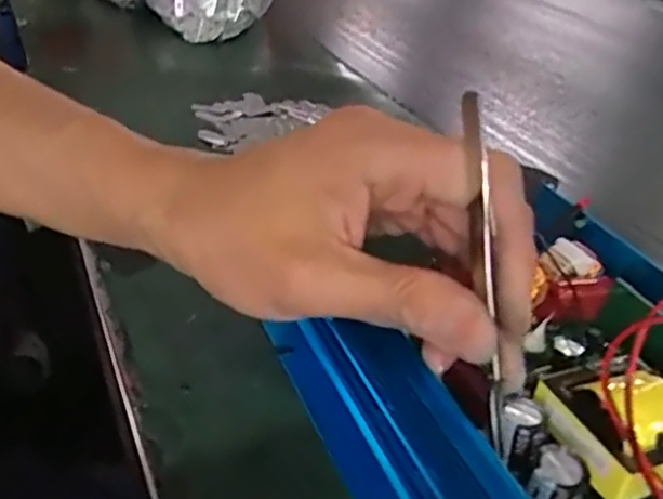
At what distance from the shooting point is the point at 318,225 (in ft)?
0.704

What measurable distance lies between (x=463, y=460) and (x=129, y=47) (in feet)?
2.112

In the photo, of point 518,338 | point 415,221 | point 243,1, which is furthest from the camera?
point 243,1

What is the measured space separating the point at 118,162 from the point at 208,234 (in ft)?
0.174

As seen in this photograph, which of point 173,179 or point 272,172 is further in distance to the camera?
point 173,179

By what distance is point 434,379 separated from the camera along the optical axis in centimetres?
22.0

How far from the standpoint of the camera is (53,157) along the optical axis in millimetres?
266

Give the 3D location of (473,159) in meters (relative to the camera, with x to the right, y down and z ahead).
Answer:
(0.038, -0.024, 0.189)

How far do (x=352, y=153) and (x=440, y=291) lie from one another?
49 millimetres

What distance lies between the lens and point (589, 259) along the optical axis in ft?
1.005

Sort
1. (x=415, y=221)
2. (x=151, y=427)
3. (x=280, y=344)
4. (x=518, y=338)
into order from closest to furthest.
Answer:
(x=518, y=338)
(x=415, y=221)
(x=151, y=427)
(x=280, y=344)

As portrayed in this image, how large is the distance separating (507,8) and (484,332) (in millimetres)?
1043

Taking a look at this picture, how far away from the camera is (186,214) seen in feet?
0.771

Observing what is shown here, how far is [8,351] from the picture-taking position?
826mm

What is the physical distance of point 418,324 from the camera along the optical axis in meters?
0.208

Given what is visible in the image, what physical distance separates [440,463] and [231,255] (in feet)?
0.298

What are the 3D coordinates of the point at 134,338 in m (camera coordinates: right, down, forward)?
(-0.086, 0.039, 0.306)

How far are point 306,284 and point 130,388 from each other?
11.3 cm

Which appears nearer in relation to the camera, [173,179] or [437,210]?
[437,210]

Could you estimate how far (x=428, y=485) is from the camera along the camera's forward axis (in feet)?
0.730

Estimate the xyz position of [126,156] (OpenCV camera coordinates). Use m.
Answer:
(-0.075, -0.034, 0.256)

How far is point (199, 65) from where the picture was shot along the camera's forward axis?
66.6 centimetres
